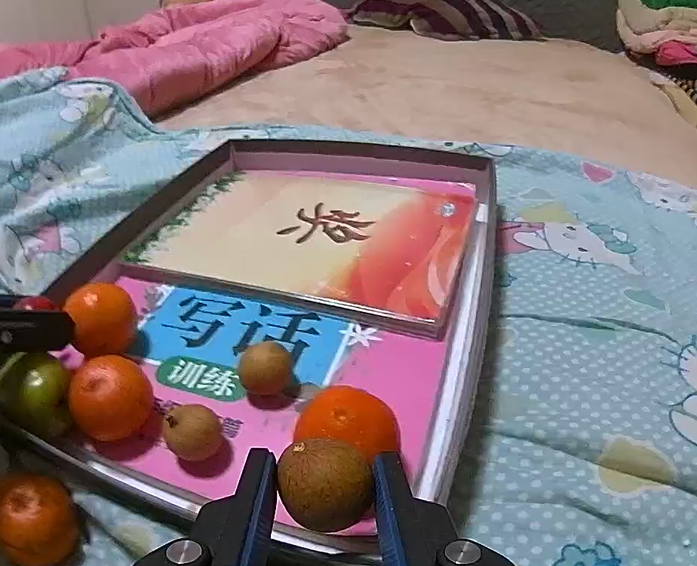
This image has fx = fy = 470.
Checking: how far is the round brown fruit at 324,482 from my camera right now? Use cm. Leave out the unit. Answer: 10.2
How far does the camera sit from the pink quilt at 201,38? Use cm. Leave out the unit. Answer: 79.3
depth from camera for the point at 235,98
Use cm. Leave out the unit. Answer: 65.4
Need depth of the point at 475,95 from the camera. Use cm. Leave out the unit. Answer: 62.6
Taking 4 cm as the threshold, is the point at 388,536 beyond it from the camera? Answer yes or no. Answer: Yes.
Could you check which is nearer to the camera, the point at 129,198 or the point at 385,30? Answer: point at 129,198
